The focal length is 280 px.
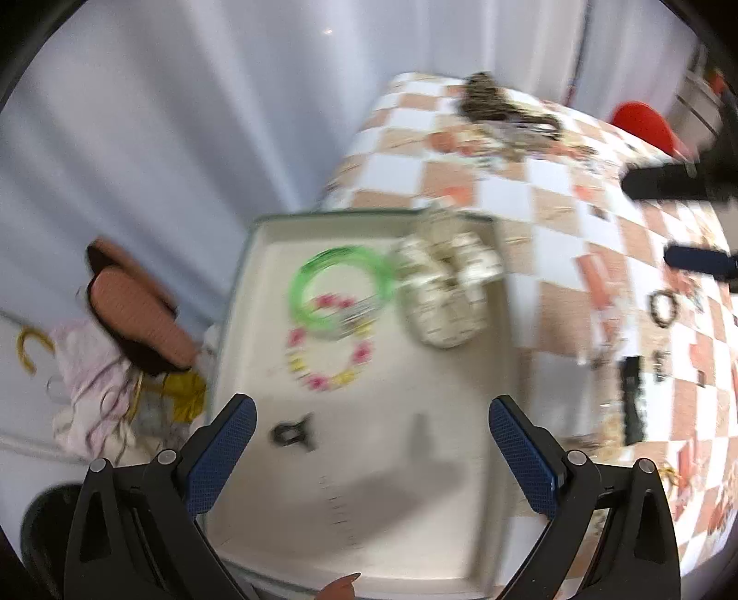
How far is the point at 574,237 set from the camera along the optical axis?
0.235 metres

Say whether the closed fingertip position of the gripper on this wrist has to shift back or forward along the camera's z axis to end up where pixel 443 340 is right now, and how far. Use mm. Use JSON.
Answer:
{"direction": "forward", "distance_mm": 65}

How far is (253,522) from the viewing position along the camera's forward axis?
0.546ft

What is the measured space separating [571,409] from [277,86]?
0.513m

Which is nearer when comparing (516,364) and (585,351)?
(516,364)

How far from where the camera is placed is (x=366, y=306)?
0.200 metres

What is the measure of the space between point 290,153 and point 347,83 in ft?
0.513

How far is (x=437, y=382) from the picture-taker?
19.6 cm

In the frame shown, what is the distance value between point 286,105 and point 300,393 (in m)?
0.397

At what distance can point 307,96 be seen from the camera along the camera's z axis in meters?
0.312

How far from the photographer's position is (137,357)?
1.067 feet

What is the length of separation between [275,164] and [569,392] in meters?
0.490

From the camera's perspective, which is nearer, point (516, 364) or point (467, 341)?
point (516, 364)

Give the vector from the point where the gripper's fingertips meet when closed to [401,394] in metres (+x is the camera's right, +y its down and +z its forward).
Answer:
(0.021, 0.022, 0.064)

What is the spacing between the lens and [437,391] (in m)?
0.193

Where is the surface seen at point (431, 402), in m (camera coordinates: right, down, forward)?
(0.041, 0.061, 0.191)

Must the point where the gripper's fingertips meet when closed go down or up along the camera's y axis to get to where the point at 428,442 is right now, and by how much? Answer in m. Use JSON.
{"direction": "down", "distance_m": 0.054}

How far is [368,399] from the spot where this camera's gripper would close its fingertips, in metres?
0.070

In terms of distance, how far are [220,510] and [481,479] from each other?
20.2 centimetres

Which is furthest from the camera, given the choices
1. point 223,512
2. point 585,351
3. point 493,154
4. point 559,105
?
point 559,105

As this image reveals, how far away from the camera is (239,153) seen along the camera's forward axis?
0.349 meters

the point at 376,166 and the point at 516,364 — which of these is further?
the point at 376,166

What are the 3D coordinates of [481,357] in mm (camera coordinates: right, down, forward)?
(81, 32, 199)

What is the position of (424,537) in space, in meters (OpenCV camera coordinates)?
(0.037, 0.158, 0.154)

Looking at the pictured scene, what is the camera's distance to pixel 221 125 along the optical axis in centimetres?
29.5

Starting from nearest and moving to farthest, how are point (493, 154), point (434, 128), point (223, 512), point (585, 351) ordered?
point (223, 512) → point (585, 351) → point (493, 154) → point (434, 128)

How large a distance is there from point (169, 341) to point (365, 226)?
14.35 inches
